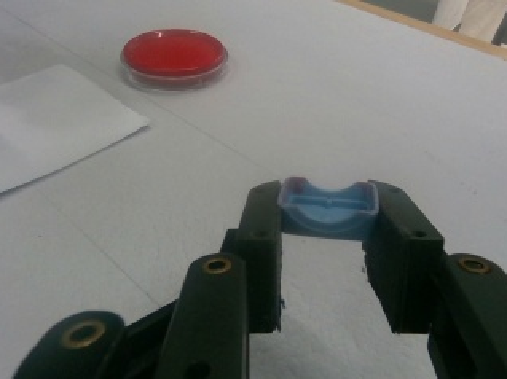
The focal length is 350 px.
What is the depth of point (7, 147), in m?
0.195
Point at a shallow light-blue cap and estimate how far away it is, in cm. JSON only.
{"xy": [327, 209], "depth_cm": 7.9}
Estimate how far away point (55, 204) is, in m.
0.170
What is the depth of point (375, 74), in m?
0.301
